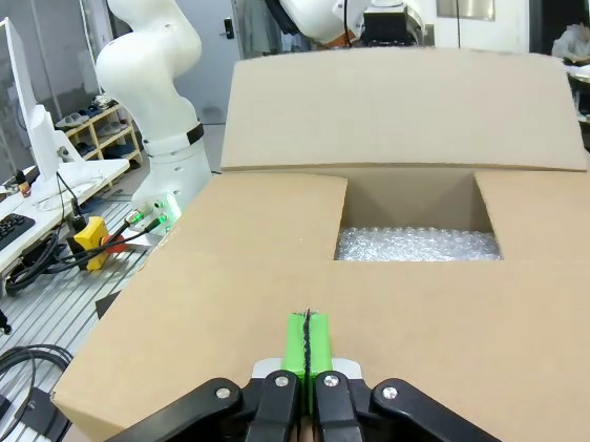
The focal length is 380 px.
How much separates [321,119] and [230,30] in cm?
354.0

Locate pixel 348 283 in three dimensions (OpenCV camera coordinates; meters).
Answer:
(0.027, 0.032, 0.194)

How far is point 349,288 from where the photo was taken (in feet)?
0.625

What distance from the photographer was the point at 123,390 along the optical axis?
0.481 feet

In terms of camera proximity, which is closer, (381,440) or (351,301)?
(381,440)

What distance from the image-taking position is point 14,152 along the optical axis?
232.9 centimetres

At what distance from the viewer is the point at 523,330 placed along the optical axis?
0.488ft

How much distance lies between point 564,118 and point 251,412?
343 millimetres

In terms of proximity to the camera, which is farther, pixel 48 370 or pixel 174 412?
pixel 48 370

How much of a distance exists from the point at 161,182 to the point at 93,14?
3371 mm

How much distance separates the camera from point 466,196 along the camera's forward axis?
0.311 m

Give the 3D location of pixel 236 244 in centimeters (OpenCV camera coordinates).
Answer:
(-3.8, 1.5, 24.5)

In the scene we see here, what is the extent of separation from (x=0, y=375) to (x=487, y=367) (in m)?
0.629

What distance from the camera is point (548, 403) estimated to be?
0.114 m

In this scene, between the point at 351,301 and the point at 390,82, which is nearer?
the point at 351,301

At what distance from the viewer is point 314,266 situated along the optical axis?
8.21 inches

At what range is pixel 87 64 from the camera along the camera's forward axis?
2995 mm
